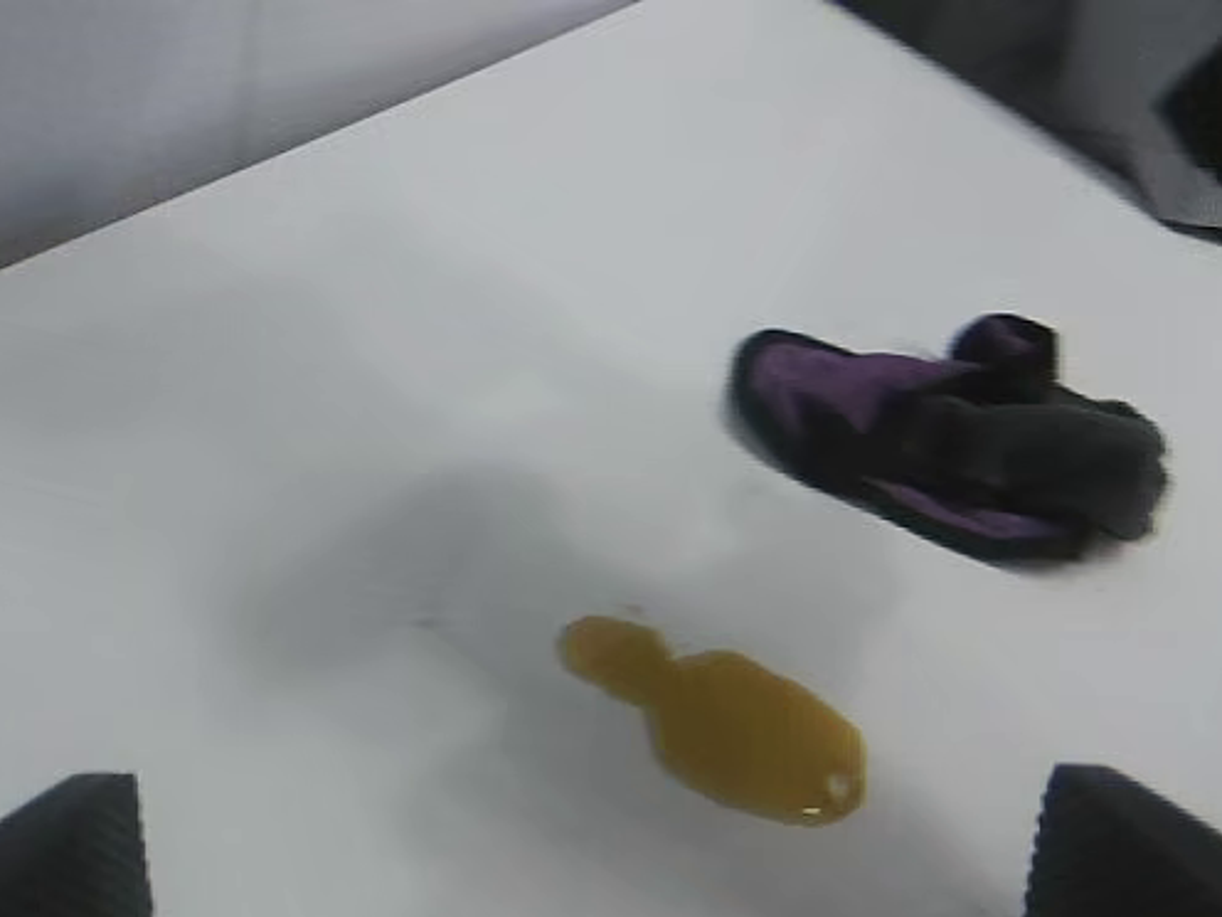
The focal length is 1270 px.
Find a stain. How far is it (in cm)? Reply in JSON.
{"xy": [742, 733], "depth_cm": 34.3}
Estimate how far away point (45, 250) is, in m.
0.403
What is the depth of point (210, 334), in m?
0.376
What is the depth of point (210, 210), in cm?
41.2
